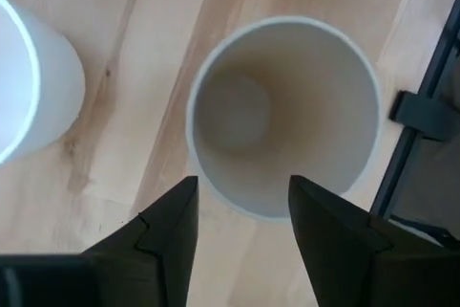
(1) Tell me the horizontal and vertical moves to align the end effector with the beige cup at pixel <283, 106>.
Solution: right: 34 millimeters, then up: 4 millimeters
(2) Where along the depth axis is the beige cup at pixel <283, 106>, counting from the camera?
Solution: 208 millimeters
